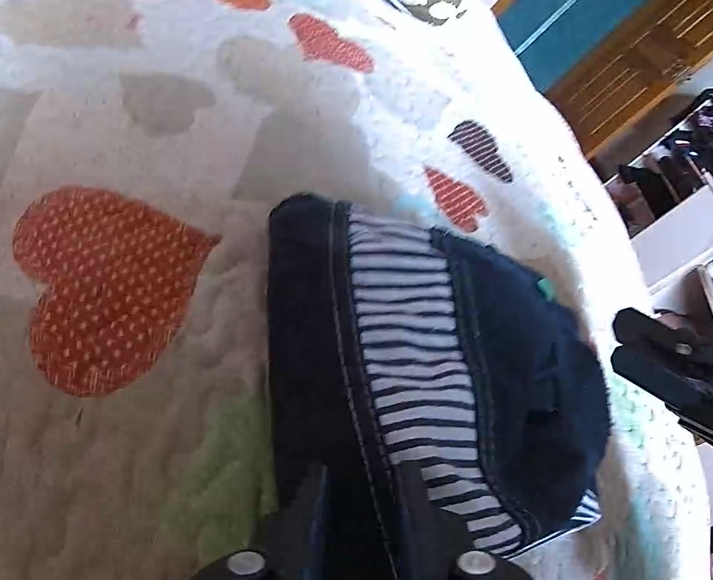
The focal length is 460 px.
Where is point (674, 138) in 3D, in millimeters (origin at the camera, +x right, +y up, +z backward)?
(1588, 833, -1817)

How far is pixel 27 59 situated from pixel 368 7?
1.414 feet

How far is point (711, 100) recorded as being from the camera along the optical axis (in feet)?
5.232

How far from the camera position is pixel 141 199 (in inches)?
7.43

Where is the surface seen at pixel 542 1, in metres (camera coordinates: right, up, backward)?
(1.229, 2.017, -2.481)

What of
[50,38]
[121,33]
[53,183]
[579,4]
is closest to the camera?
[53,183]

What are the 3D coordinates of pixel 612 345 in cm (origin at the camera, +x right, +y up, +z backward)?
(21.9, -4.2, -34.5)

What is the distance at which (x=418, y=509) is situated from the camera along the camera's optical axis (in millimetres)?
91

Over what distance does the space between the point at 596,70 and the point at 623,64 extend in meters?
0.267

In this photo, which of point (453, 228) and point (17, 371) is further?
point (453, 228)

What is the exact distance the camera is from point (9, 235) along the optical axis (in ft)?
0.480

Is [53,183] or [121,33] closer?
[53,183]

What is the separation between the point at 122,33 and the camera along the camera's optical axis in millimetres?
247

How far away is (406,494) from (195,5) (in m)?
0.387

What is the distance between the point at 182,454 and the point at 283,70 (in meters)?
0.273

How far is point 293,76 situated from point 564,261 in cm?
26.9

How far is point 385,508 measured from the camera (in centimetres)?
13.7

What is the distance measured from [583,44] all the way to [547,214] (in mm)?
3216

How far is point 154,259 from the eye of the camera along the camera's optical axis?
0.578ft

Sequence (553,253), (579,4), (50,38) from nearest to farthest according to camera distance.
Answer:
(50,38) → (553,253) → (579,4)

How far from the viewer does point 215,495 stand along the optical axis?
141 millimetres

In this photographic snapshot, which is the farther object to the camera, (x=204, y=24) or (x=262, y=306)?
(x=204, y=24)

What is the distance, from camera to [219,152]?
22.8 cm
